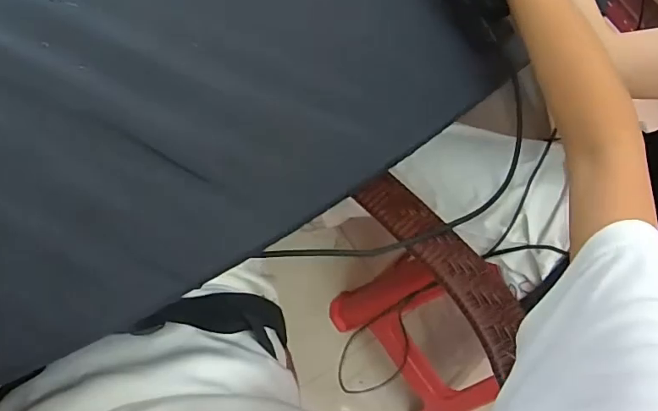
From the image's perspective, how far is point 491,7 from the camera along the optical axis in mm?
385

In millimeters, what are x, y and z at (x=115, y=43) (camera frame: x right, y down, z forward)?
(-134, -104, 298)

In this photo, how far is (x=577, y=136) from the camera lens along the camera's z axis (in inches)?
12.86

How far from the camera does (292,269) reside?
3.600 feet

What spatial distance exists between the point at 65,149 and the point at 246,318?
246mm

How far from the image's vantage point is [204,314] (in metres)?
0.424

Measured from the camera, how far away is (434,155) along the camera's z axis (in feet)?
2.344

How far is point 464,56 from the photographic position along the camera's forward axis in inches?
15.77

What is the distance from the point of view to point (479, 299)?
38.1 cm

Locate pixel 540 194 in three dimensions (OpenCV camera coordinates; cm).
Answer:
(28.1, -0.4, 63.9)

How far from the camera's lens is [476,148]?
70.1cm

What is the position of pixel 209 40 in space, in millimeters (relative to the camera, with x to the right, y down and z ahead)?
(-77, -109, 324)

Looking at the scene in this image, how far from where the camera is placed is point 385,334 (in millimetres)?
969
